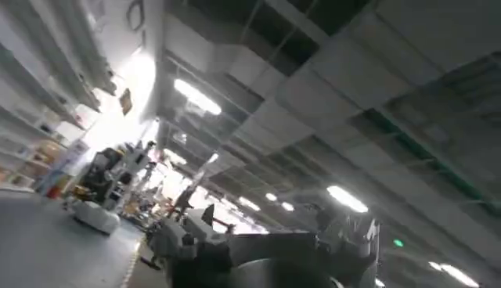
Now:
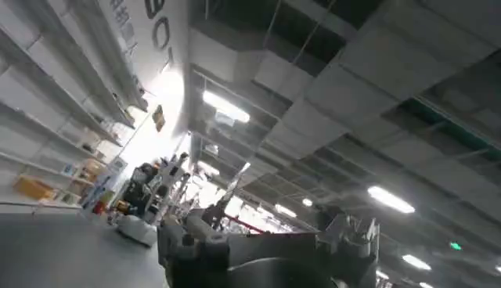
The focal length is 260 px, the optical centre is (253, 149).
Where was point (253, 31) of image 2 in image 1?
[231, 25]
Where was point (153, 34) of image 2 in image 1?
[127, 15]
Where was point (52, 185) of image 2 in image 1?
[3, 166]
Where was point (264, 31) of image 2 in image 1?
[242, 27]
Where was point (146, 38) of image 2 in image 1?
[119, 19]
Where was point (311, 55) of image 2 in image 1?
[286, 55]
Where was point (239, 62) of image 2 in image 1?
[215, 54]
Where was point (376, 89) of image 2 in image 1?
[342, 96]
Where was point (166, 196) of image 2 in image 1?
[129, 184]
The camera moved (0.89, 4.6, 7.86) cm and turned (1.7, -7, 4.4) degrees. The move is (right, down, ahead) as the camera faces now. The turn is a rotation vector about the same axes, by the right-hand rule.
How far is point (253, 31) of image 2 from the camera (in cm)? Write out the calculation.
In image 1: (231, 25)
Lens distortion: small
Without the rotation = (231, 25) rotated by (-1.7, 7, -4.4) degrees = (254, 36)
Parallax in y = 36 − 31 = 5 px, too small to triangulate
Estimated depth ≈ 453.3 cm
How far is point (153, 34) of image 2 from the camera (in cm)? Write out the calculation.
In image 1: (127, 15)
Lens distortion: small
Without the rotation = (127, 15) rotated by (-1.7, 7, -4.4) degrees = (157, 39)
Parallax in y = 39 − 34 = 5 px, too small to triangulate
Estimated depth ≈ 355.5 cm
